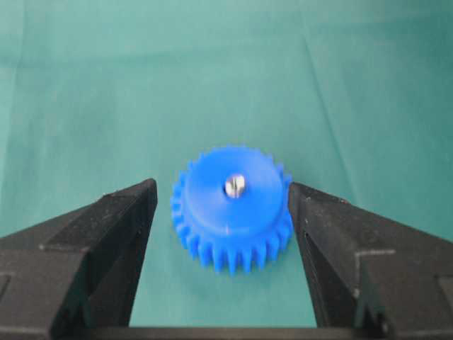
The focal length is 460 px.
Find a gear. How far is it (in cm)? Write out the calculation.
Pixel: (233, 207)
Edges: (229, 146), (233, 272)
Size in pixels = sqrt((233 - 229)**2 + (272 - 146)**2) = 126 px
Physical size ~ 7.9 cm
Depth = focal length * physical size / size in pixels = 460 * 7.9 / 126 = 28.8 cm
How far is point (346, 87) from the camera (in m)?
0.36
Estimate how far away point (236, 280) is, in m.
0.29
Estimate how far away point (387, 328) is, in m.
0.08
